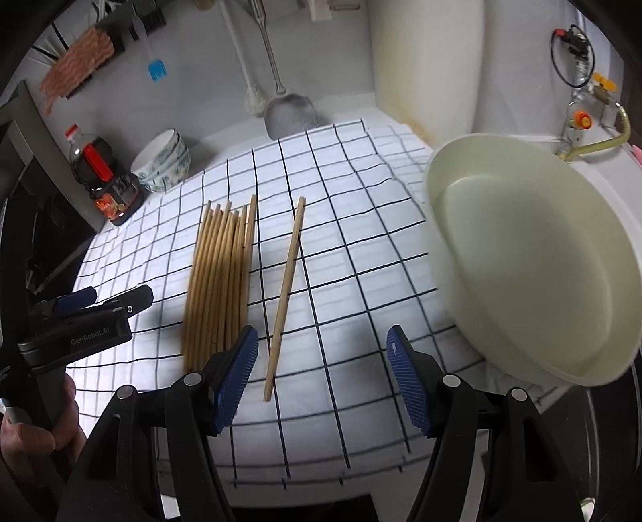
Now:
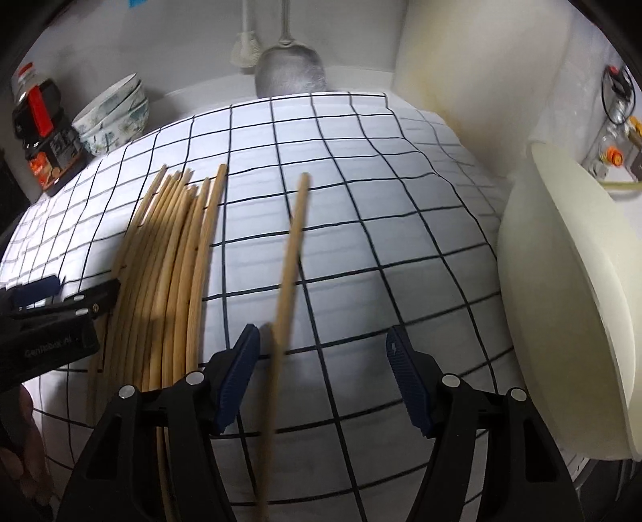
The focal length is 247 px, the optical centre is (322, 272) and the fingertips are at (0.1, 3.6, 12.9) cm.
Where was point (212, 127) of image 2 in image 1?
[242, 167]
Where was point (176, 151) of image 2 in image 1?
[220, 187]
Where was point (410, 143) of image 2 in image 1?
[380, 157]
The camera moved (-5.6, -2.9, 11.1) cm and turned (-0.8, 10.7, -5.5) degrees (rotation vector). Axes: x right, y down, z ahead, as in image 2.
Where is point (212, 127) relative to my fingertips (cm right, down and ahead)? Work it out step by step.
Same point in image 1: (242, 167)
Lens distortion: too large to triangulate
Depth by eye ≈ 22.0 cm
Right of the camera ≈ -12.1 cm
Down from the camera ≈ -16.2 cm
From the fingertips = (right, down, depth) - fingertips = (-12.1, -16.2, 22.0) - (0.1, 3.6, 12.9) = (-12.2, -19.8, 9.1) cm
If I closed now, would that point be between the fingertips? no
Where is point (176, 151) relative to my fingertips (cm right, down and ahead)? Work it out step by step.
Same point in image 1: (220, 187)
Lens distortion: too large to triangulate
Depth by eye ≈ 20.8 cm
Right of the camera ≈ -15.6 cm
Down from the camera ≈ -13.1 cm
From the fingertips = (right, down, depth) - fingertips = (-15.6, -13.1, 20.8) - (0.1, 3.6, 12.9) = (-15.7, -16.7, 7.9) cm
If I closed now, would that point be between the fingertips? no
